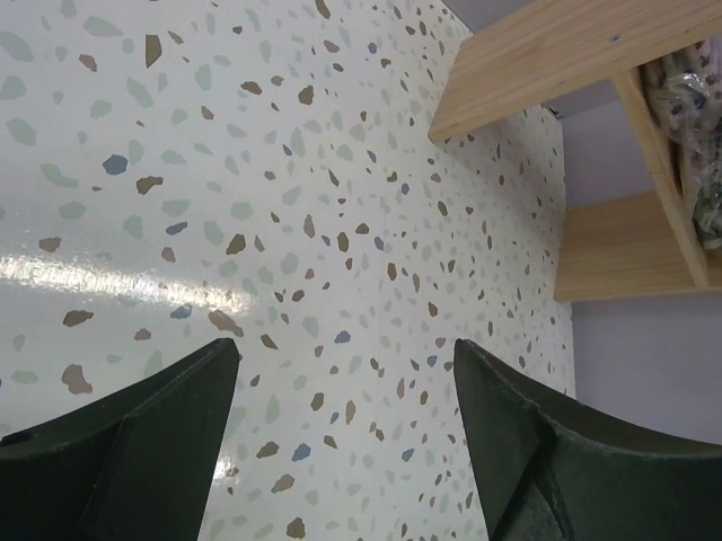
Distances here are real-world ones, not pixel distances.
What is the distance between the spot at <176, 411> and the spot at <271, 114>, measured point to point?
approximately 321 mm

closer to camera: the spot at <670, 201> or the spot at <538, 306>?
the spot at <670, 201>

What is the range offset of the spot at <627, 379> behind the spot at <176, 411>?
approximately 647 mm

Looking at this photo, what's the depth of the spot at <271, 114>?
approximately 370 mm

